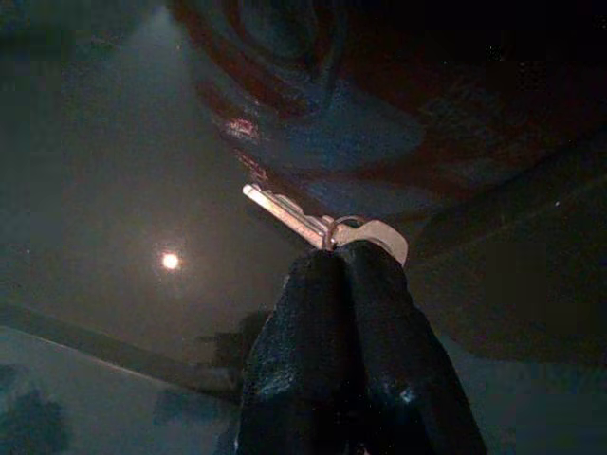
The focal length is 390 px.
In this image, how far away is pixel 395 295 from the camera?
0.071 metres

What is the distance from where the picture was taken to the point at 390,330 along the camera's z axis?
0.063m

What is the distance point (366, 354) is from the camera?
61 millimetres

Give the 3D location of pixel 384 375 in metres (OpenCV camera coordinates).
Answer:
(0.012, 0.023, 0.057)

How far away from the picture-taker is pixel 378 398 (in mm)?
57

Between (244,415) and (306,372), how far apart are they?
1.4 cm

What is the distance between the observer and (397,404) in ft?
0.183

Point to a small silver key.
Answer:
(313,227)

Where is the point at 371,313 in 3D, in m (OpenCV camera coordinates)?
(0.012, 0.016, 0.067)

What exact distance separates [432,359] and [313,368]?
19 mm

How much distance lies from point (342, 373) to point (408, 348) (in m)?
0.011

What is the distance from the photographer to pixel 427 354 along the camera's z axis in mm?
60

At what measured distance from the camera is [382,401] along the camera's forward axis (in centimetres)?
5.7

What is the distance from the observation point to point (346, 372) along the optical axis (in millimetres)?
59
